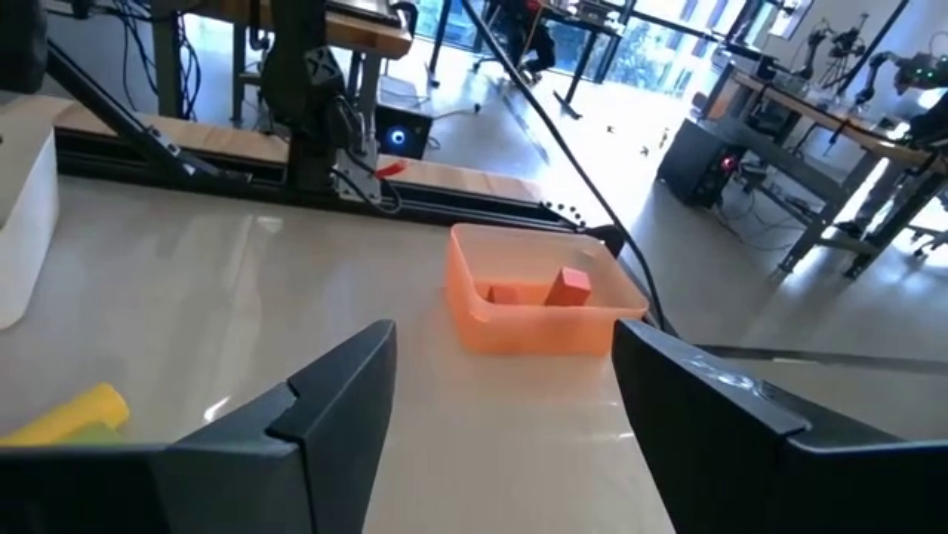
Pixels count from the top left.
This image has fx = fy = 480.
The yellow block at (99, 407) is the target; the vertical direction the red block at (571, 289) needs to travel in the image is down.
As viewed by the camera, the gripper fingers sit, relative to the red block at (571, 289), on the left.
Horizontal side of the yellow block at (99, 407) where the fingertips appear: right
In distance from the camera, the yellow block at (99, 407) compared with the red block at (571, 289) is closer.
